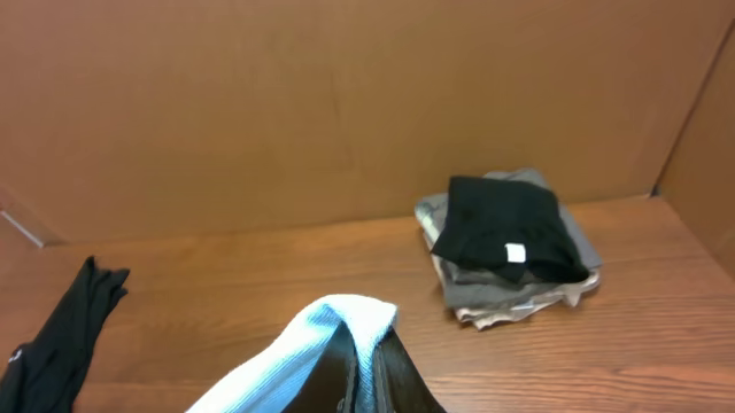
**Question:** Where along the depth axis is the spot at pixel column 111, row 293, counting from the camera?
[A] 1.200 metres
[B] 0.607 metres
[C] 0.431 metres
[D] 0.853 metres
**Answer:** D

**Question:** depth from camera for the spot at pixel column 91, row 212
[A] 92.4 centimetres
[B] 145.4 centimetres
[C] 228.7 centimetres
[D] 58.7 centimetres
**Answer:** A

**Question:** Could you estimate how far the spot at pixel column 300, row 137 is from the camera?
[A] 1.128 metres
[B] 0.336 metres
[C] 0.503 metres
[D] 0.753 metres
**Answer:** D

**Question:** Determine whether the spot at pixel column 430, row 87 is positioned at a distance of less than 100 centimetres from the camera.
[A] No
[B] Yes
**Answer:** B

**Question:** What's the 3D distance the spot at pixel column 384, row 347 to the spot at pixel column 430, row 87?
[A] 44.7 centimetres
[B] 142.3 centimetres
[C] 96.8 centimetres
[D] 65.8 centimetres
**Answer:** D

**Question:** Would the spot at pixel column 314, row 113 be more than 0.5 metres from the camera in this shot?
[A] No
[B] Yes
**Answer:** B

